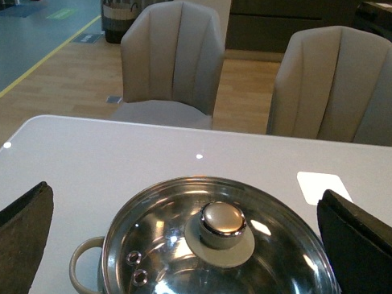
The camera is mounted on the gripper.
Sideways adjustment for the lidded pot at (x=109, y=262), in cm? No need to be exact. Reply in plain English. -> The lateral shift required before the jaws line up with the lidded pot at (x=109, y=262) is 6 cm left.
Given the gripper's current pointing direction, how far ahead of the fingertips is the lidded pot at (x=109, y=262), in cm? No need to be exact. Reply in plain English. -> The forward offset of the lidded pot at (x=109, y=262) from the gripper's fingertips along the approach axis is 14 cm.
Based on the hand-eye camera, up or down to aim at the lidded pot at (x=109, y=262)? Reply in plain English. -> For pointing at the lidded pot at (x=109, y=262), the required shift in the wrist image is down.
